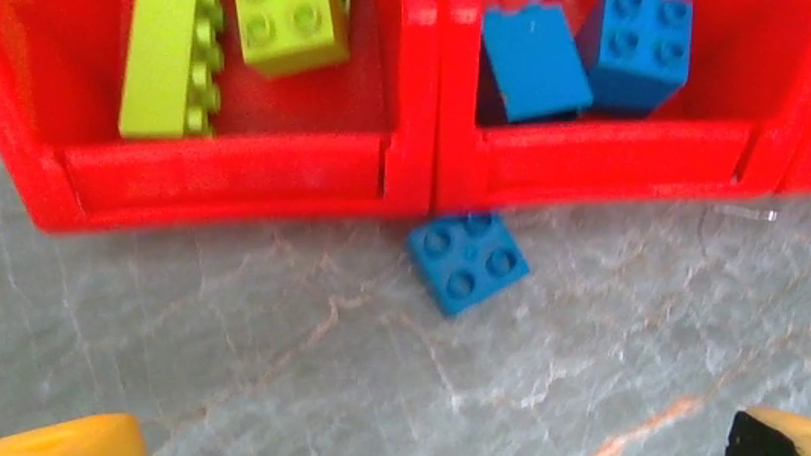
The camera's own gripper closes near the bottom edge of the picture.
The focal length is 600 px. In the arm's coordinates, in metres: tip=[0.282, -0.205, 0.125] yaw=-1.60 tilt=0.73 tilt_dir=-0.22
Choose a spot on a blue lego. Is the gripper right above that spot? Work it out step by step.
Blue lego: at (469, 258)
Where the gripper would land: (379, 412)
Error right in the image ≈ 0.028 m
Error up in the image ≈ 0.050 m
Image right, in the arm's axes = (cos(yaw), sin(yaw)) = (cos(-1.60), sin(-1.60)) = (-0.029, -1.000)
Image up, in the arm's axes = (-sin(yaw), cos(yaw)) = (1.000, -0.029)
Move = error right · image right + error up · image up = 0.028 · (-0.029, -1.000) + 0.050 · (1.000, -0.029) = (0.049, -0.029) m
New position = tip + move = (0.282, -0.205) + (0.049, -0.029) = (0.331, -0.234) m
Length of the move = √(0.049² + (-0.029)²) = 0.057 m
Lined up (within 0.02 m)? 0.057 ≥ 0.02, so no
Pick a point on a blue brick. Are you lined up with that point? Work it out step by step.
Blue brick: at (529, 46)
Where the gripper would land: (379, 412)
Error right in the image ≈ 0.047 m
Error up in the image ≈ 0.121 m
Image right, in the arm's axes = (cos(yaw), sin(yaw)) = (cos(-1.60), sin(-1.60)) = (-0.029, -1.000)
Image up, in the arm's axes = (-sin(yaw), cos(yaw)) = (1.000, -0.029)
Move = error right · image right + error up · image up = 0.047 · (-0.029, -1.000) + 0.121 · (1.000, -0.029) = (0.120, -0.051) m
New position = tip + move = (0.282, -0.205) + (0.120, -0.051) = (0.402, -0.256) m
Length of the move = √(0.120² + (-0.051)²) = 0.130 m
Lined up (within 0.02 m)? 0.130 ≥ 0.02, so no
